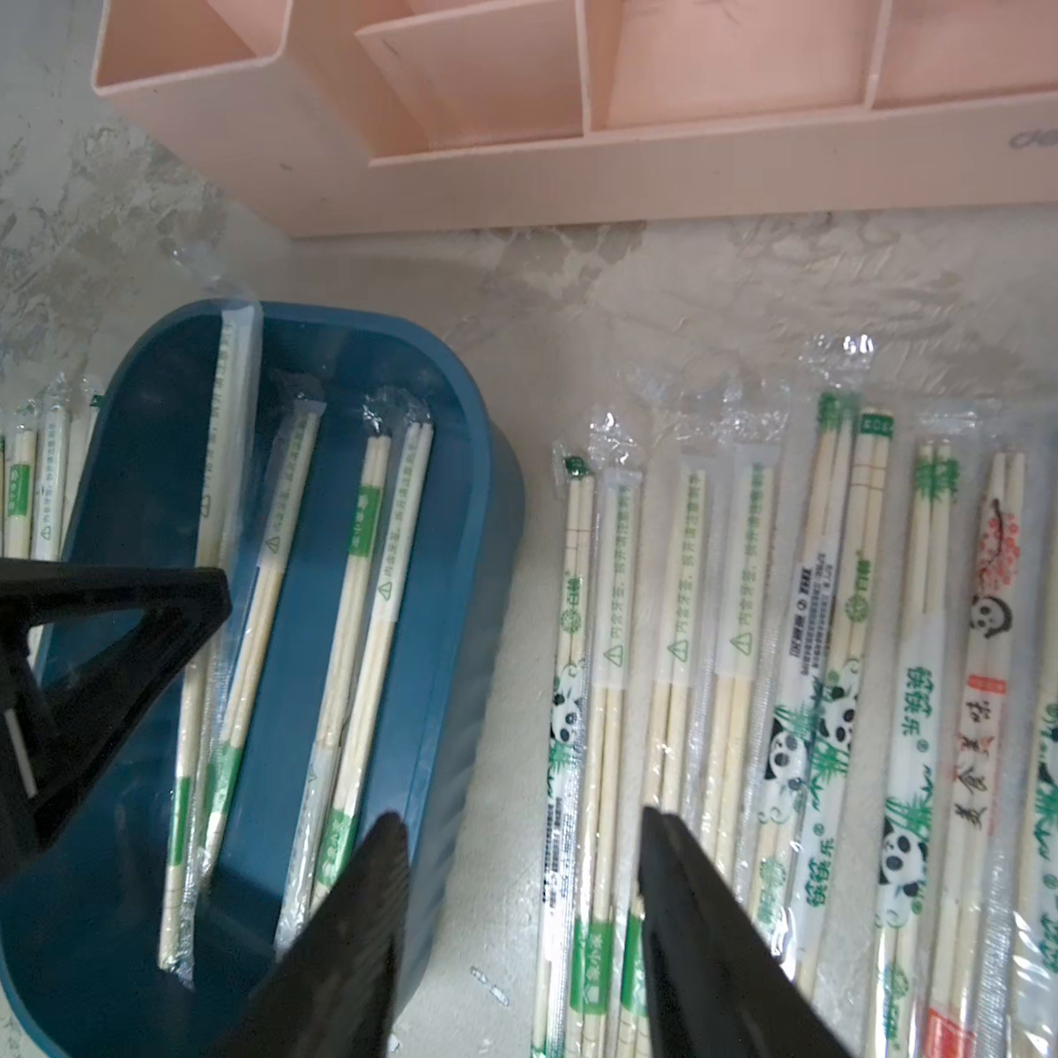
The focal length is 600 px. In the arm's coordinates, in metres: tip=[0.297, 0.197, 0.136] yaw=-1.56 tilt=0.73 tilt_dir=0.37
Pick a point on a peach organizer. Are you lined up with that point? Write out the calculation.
Peach organizer: at (363, 115)
Spot straight below the gripper: (634, 755)
Gap right in the image ≈ -0.077 m
Gap up in the image ≈ 0.203 m
Image right, in the arm's axes = (cos(yaw), sin(yaw)) = (cos(-1.56), sin(-1.56)) = (0.011, -1.000)
Image up, in the arm's axes = (-sin(yaw), cos(yaw)) = (1.000, 0.011)
Move = gap right × image right + gap up × image up = -0.077 × (0.011, -1.000) + 0.203 × (1.000, 0.011) = (0.202, 0.079) m
New position = tip + move = (0.297, 0.197) + (0.202, 0.079) = (0.499, 0.276) m
Length of the move = √(0.202² + 0.079²) = 0.217 m
Lined up (within 0.02 m)? 0.217 ≥ 0.02, so no
